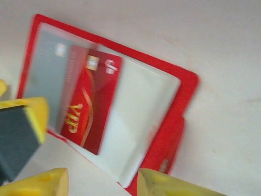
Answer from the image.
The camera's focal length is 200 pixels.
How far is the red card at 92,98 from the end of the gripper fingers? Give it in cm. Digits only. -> 9.1
